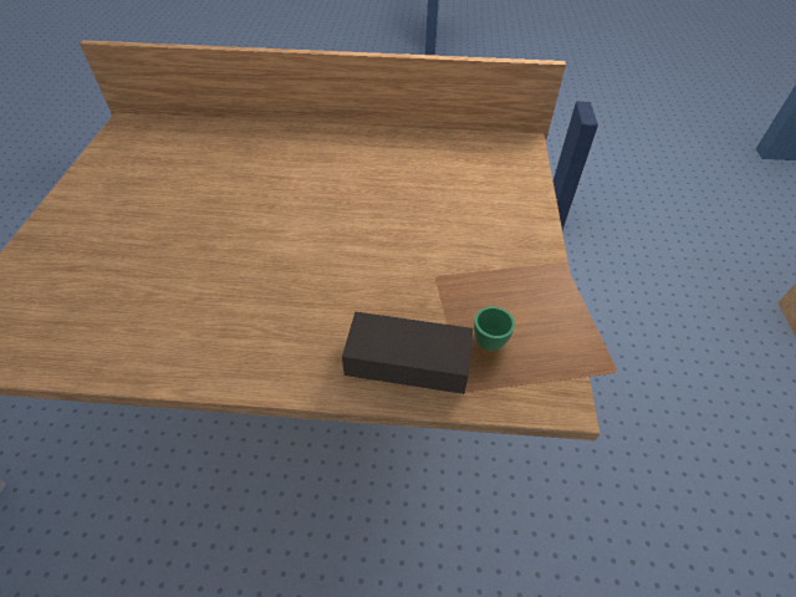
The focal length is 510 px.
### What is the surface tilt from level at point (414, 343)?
approx. 0°

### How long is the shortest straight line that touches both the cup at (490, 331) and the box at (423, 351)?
approx. 0.8 cm

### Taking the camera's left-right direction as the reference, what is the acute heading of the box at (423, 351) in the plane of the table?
approx. 10°

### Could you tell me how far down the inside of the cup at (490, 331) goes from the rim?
approx. 4.9 cm

